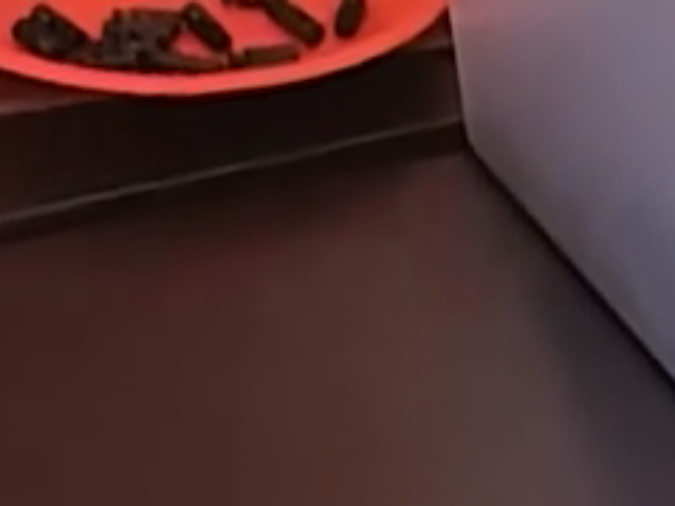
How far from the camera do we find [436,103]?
0.578 metres

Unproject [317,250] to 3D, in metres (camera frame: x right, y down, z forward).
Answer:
(-0.006, -0.001, 0.535)

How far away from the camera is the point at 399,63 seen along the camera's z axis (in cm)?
56.9

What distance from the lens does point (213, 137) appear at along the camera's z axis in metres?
0.548

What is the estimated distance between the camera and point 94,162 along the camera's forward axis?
21.41 inches

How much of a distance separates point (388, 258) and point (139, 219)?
0.256 ft

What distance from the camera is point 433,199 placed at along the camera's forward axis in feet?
1.795

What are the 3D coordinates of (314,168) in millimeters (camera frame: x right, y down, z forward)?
(-7, -28, 558)

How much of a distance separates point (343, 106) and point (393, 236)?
5.1 centimetres

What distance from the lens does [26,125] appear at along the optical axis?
561 millimetres

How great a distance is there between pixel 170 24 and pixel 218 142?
0.232 ft

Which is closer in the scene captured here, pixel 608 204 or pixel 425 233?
pixel 608 204

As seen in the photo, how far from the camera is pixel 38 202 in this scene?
52.5cm

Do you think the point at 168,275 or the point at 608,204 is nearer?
the point at 608,204

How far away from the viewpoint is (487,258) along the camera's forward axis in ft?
1.758

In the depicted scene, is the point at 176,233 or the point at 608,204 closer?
the point at 608,204

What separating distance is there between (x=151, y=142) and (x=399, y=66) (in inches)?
3.42

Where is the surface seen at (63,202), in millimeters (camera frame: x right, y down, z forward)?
(-84, -16, 526)

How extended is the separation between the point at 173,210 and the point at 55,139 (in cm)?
5.4

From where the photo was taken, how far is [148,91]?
54.1cm

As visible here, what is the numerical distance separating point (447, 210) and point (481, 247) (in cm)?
1.7
